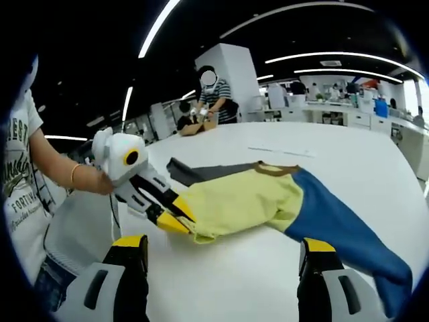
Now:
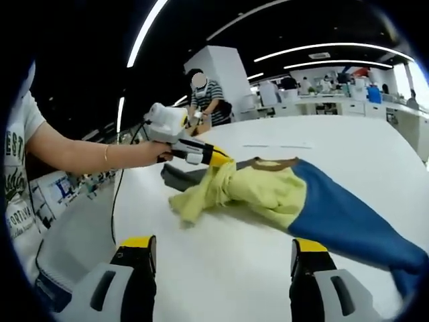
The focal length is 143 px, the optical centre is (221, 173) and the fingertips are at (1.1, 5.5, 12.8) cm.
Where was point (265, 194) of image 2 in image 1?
[266, 198]
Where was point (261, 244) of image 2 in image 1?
[260, 245]
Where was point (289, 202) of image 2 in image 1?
[286, 209]
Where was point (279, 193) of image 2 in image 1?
[278, 198]
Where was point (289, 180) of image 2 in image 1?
[289, 186]
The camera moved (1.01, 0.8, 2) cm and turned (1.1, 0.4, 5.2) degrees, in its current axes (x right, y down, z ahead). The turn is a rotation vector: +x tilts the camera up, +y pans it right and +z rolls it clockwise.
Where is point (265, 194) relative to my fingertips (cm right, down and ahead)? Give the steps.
In image 1: (266, 198)
Lens distortion: small
Without the rotation = (266, 198) rotated by (-1.1, -0.4, -5.2) degrees = (267, 197)
Parallax in y = 197 - 194 = 3 px, too small to triangulate
Depth by eye ≈ 22.0 cm
Right of the camera ≈ 7.1 cm
Down from the camera ≈ 3.5 cm
Offset = (right, down, depth) - fingertips = (7.1, 3.5, 22.0) - (1.1, 5.5, 12.8) = (6.0, -2.0, 9.2) cm
Between the fingers? no
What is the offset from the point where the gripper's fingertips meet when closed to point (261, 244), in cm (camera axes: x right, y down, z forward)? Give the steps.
In image 1: (260, 245)
Lens distortion: too large to triangulate
Depth by eye ≈ 17.5 cm
Right of the camera ≈ 5.5 cm
Down from the camera ≈ 9.9 cm
Offset = (right, down, depth) - fingertips = (5.5, 9.9, 17.5) - (1.1, 5.5, 12.8) = (4.4, 4.4, 4.7) cm
Between the fingers? no
